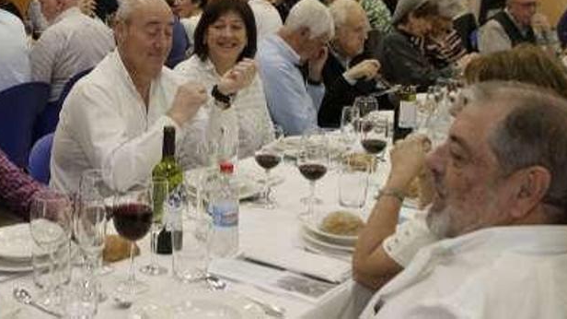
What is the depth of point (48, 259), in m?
1.976
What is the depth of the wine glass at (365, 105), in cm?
367.6
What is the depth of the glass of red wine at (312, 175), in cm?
275.4
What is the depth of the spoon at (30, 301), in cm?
198.8
